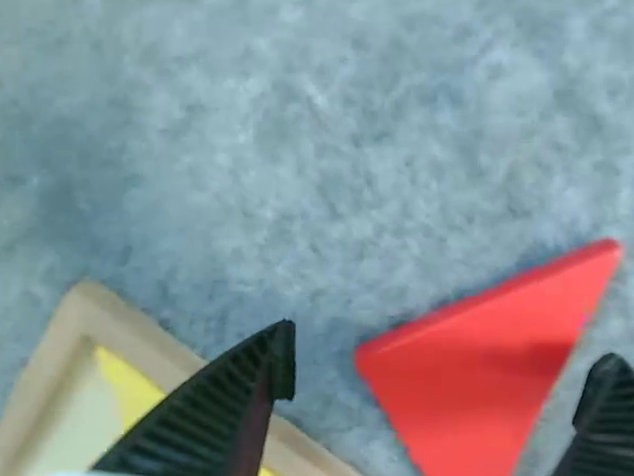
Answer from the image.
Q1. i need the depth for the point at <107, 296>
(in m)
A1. 0.144

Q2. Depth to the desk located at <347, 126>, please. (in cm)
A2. 12.0

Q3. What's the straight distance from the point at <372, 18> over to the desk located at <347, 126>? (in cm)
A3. 2.5

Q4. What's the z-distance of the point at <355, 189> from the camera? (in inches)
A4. 4.9

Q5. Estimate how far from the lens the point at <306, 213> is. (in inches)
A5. 5.0

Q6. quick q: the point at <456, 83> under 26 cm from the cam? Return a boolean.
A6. True

